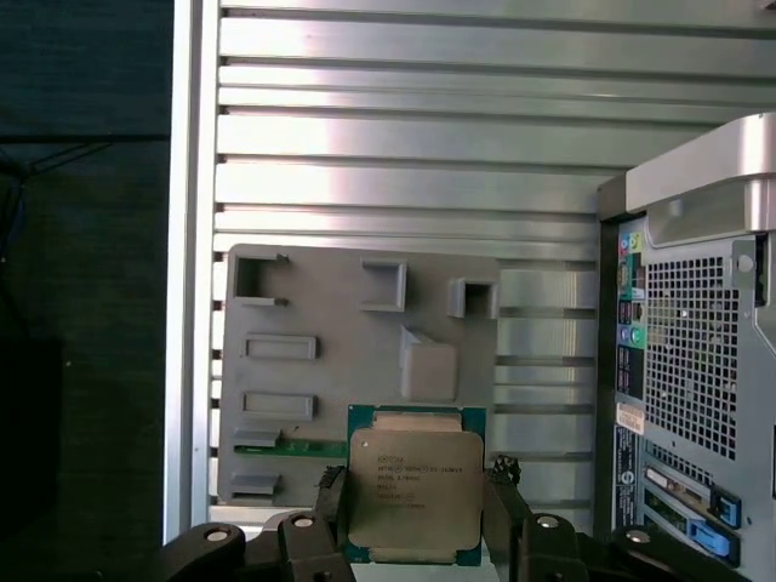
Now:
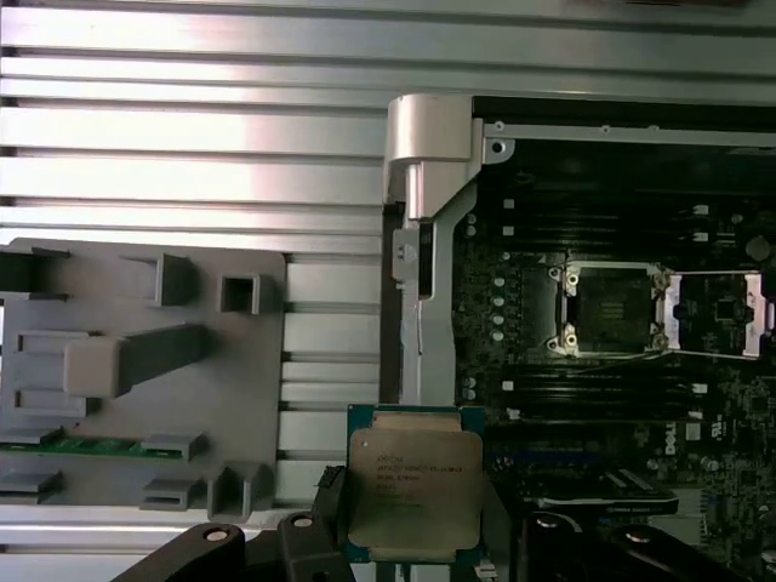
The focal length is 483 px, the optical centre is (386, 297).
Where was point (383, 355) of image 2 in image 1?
[600, 359]
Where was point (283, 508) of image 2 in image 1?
hidden
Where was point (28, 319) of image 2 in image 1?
[250, 323]
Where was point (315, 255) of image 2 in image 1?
[526, 260]
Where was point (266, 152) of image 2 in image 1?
[478, 159]
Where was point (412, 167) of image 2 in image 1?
[756, 183]
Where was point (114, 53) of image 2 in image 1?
[328, 62]
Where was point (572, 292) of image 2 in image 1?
out of view
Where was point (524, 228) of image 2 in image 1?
hidden
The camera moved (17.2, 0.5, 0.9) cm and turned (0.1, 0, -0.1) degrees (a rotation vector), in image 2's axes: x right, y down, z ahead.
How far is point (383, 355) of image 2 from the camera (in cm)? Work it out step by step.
Same point in image 1: (600, 359)
Lens distortion: small
Corrected for the turn = (600, 359) rotated by (-0.1, 0, 0.1) degrees = (600, 360)
Disparity in x = 600 - 383 = 217 px
Pixels from centre = 600 - 386 = 214 px
Depth = (focal length * move right - pixels from centre * move ahead) / disparity = (483 * 17.2 - 214 * 0.9) / 217 = (8307.6 - 192.6) / 217 = 8115 / 217 = 37.4 cm
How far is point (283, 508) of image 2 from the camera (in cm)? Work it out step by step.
Same point in image 1: hidden, so can't triangulate
Depth ~ 38.8 cm
